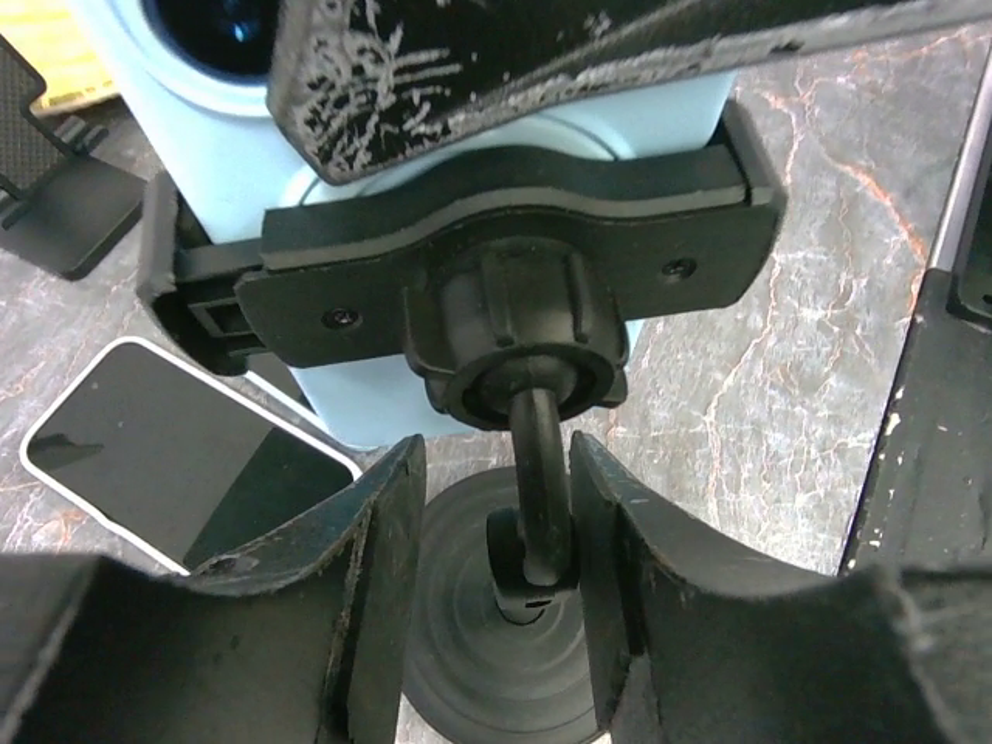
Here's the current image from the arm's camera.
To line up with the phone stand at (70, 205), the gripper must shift left.
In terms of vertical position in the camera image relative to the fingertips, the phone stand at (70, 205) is further up.
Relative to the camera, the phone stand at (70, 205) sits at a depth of 0.333 m.
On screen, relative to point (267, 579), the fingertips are higher.
